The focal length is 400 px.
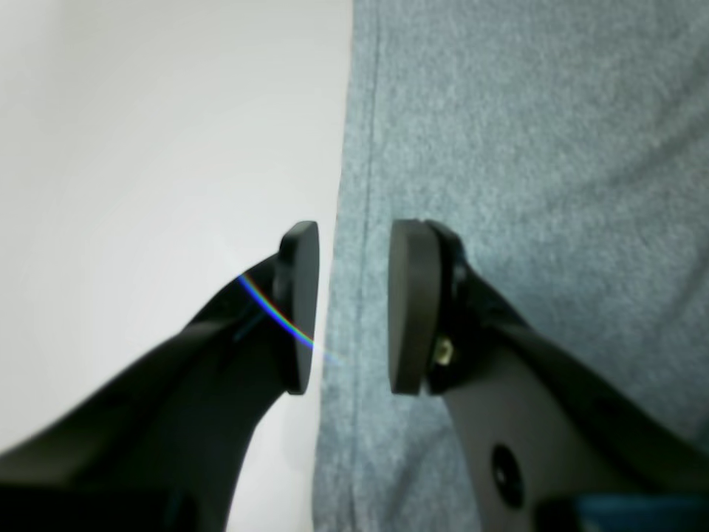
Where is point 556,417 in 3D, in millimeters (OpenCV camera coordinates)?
(31, 23, 59)

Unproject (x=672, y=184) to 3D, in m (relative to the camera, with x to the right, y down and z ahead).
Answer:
(0.200, -0.051, 0.244)

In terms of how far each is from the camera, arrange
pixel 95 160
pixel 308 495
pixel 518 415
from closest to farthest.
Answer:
pixel 518 415 → pixel 308 495 → pixel 95 160

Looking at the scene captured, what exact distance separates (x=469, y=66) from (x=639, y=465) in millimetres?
304

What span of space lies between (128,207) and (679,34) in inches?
16.28

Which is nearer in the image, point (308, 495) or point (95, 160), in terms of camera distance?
point (308, 495)

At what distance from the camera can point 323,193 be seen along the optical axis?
275 millimetres

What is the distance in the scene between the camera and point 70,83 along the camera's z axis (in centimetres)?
33.2

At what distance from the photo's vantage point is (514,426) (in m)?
0.071

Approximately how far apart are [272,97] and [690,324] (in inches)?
12.16

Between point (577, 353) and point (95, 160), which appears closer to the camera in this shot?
point (577, 353)

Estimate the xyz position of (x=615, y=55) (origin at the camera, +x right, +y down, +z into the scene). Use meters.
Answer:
(0.187, -0.151, 0.279)

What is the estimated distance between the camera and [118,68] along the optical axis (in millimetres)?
331

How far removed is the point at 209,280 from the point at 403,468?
0.164 m

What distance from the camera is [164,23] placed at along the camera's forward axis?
34.1 cm

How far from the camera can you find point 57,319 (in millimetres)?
270

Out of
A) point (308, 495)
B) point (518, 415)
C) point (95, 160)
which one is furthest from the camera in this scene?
point (95, 160)

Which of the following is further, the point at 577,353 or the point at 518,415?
the point at 577,353

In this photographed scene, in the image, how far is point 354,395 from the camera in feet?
0.754

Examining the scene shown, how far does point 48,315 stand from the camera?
0.272m

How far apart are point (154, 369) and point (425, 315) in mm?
54

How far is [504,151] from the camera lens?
0.877 feet

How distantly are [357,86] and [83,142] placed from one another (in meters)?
0.212
